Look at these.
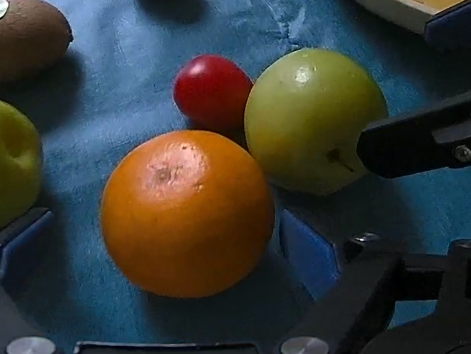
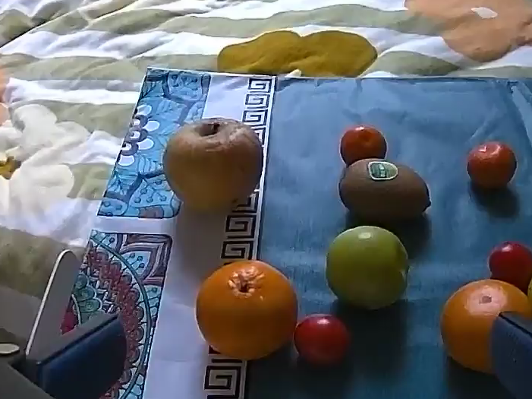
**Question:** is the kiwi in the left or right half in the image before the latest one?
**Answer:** left

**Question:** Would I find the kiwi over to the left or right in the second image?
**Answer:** right

